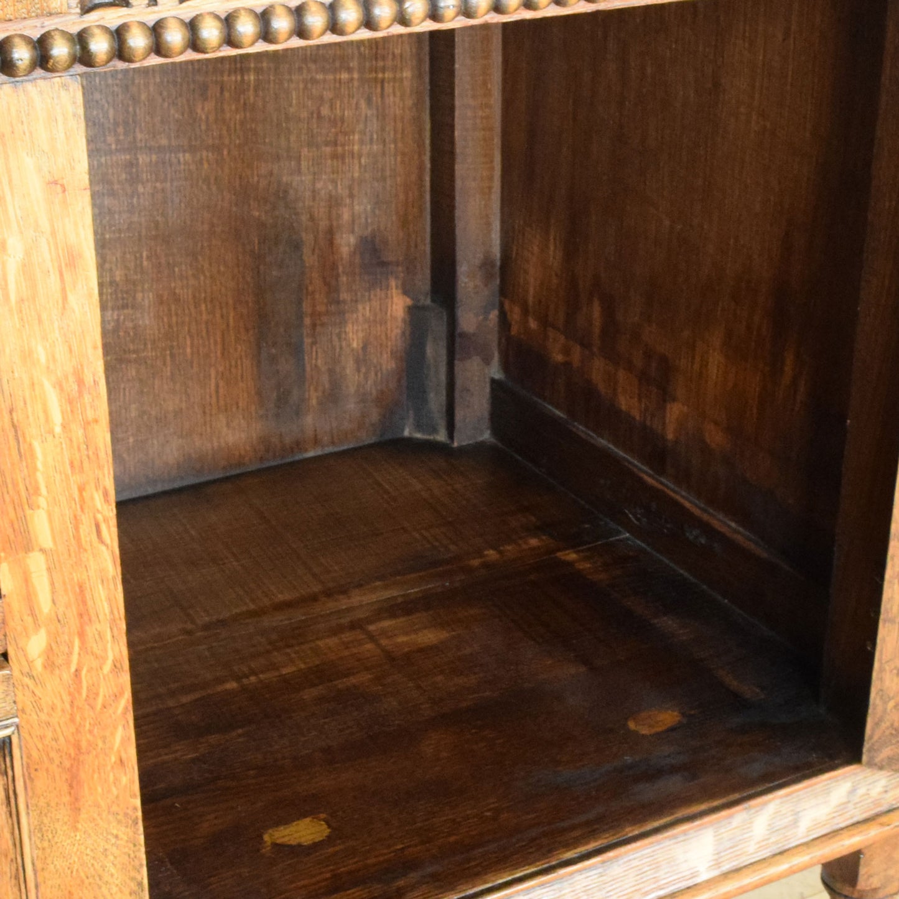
* **distance from the vertical wooden divider seen at [466, 213] to the horizontal wooden batten seen at [662, 519]:** 1 ft.
* **range to the vertical wooden divider seen at [466, 213]:** 6 ft.
